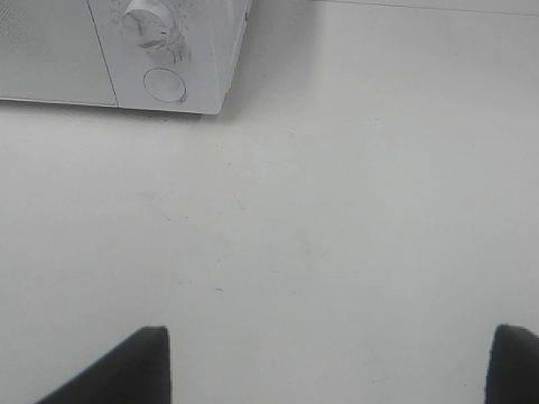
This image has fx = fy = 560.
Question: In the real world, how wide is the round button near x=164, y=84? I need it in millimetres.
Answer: 34 mm

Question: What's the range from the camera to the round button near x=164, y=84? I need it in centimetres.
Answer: 49.1 cm

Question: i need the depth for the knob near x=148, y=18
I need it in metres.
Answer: 0.424 m

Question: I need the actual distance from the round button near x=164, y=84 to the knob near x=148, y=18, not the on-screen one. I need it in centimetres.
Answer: 7.5 cm

